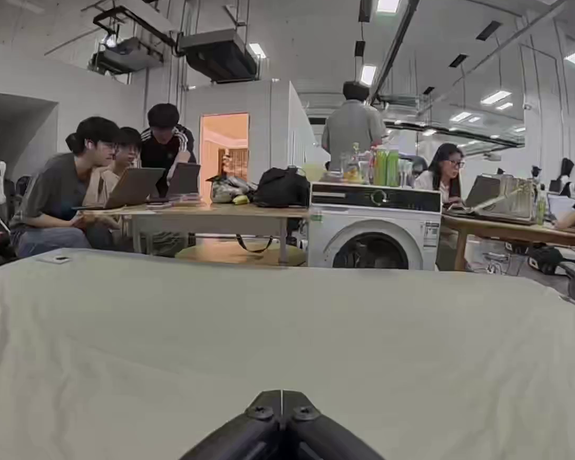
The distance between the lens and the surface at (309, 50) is 695.5 cm.
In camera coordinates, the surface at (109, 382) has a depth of 31.8 cm.
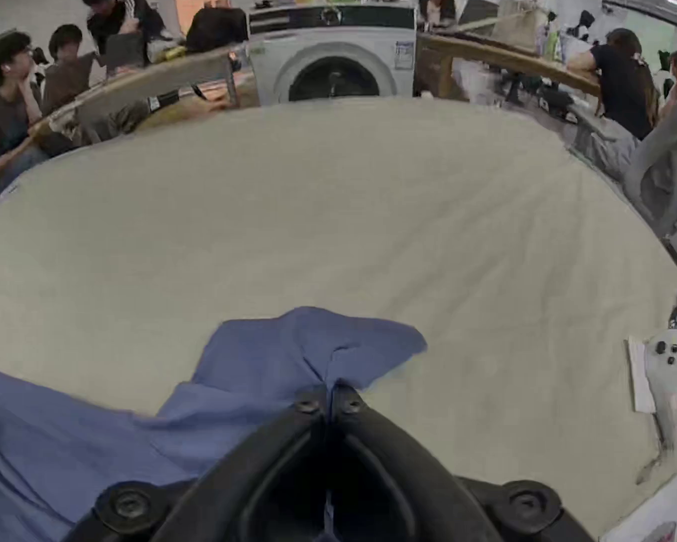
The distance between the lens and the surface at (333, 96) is 94.6 cm.
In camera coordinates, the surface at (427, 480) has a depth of 5.8 cm.
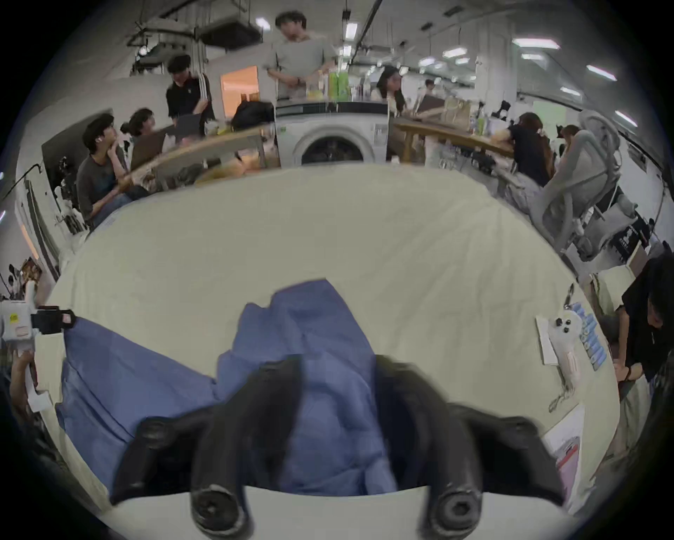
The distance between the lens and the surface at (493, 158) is 242.1 cm.
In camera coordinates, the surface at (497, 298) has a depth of 24.5 cm.
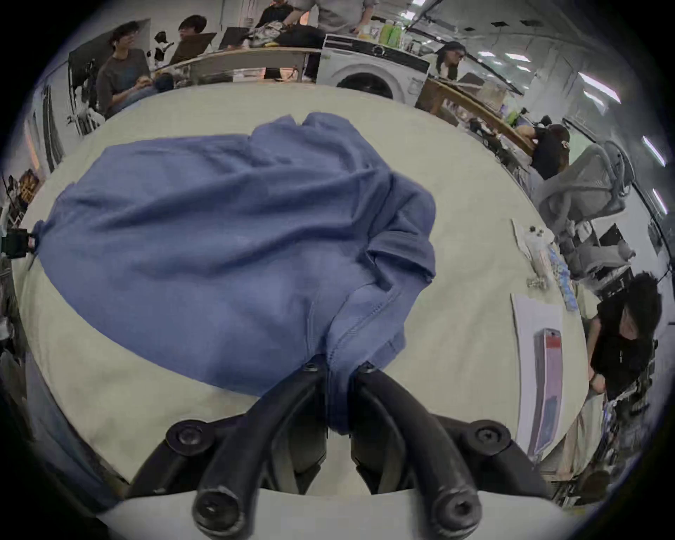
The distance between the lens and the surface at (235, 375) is 9.9 cm.
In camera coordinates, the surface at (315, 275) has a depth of 12.8 cm.
